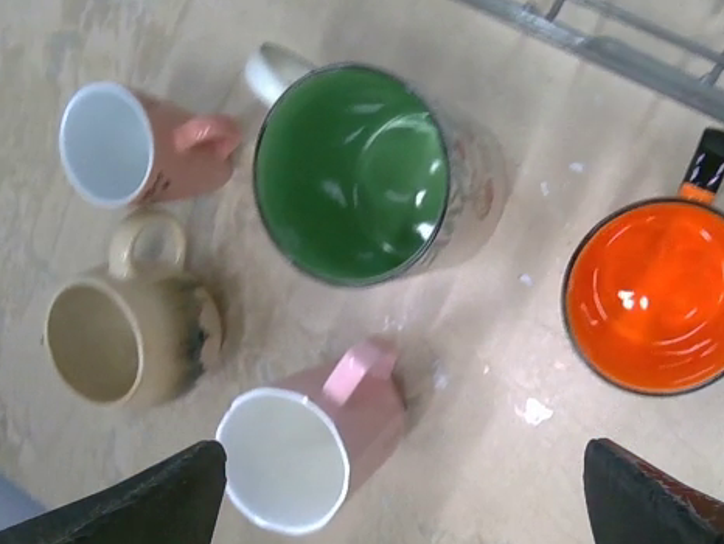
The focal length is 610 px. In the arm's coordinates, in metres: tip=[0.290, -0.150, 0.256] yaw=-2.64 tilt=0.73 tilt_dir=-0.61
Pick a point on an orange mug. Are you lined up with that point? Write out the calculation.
Orange mug: at (665, 282)
Spot straight below the gripper: (563, 321)
Error right in the image ≈ 0.058 m
Error up in the image ≈ 0.026 m
Image right, in the arm's axes = (cos(yaw), sin(yaw)) = (cos(-2.64), sin(-2.64)) = (-0.877, -0.481)
Image up, in the arm's axes = (-sin(yaw), cos(yaw)) = (0.481, -0.877)
Move = error right × image right + error up × image up = 0.058 × (-0.877, -0.481) + 0.026 × (0.481, -0.877) = (-0.038, -0.051) m
New position = tip + move = (0.290, -0.150) + (-0.038, -0.051) = (0.252, -0.201) m
Distance to move = √((-0.038)² + (-0.051)²) = 0.064 m
Lined up (within 0.02 m)? 0.064 ≥ 0.02, so no
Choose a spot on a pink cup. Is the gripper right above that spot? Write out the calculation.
Pink cup: at (134, 149)
Spot straight below the gripper: (563, 321)
Error right in the image ≈ -0.251 m
Error up in the image ≈ 0.102 m
Image right, in the arm's axes = (cos(yaw), sin(yaw)) = (cos(-2.64), sin(-2.64)) = (-0.877, -0.481)
Image up, in the arm's axes = (-sin(yaw), cos(yaw)) = (0.481, -0.877)
Move = error right × image right + error up × image up = -0.251 × (-0.877, -0.481) + 0.102 × (0.481, -0.877) = (0.269, 0.031) m
New position = tip + move = (0.290, -0.150) + (0.269, 0.031) = (0.559, -0.119) m
Distance to move = √(0.269² + 0.031²) = 0.271 m
Lined up (within 0.02 m)? 0.271 ≥ 0.02, so no
